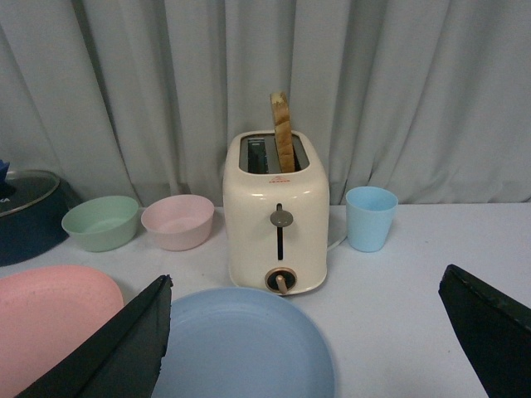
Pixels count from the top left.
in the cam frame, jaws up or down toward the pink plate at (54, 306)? Down.
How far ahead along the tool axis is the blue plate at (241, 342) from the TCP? 17cm.
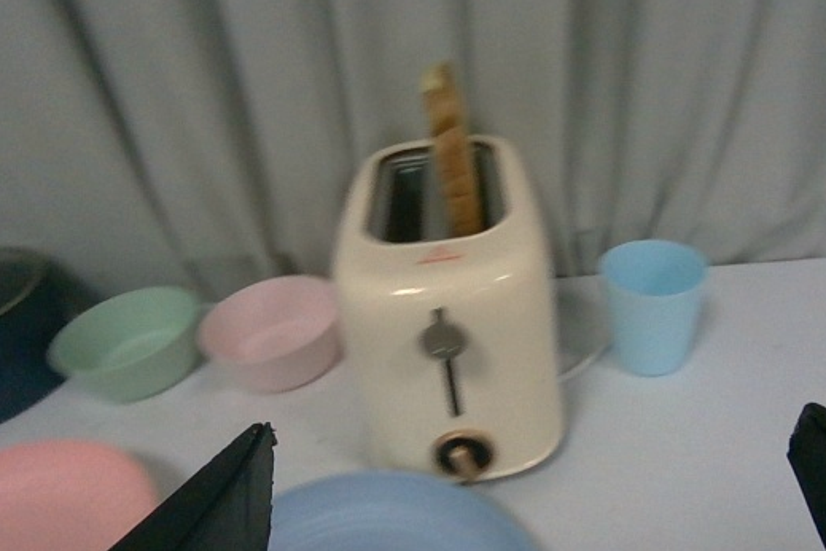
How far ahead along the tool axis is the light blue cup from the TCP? 35cm.
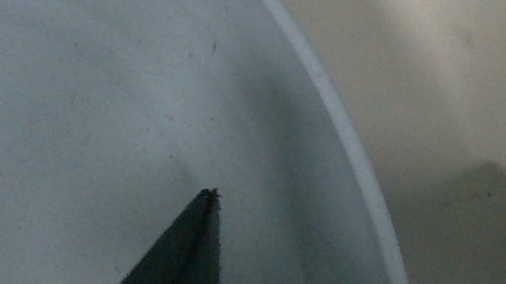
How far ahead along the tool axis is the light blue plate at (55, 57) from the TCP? 4cm.
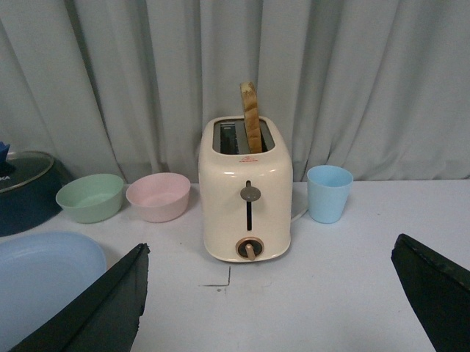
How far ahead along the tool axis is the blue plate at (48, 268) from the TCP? 23cm.
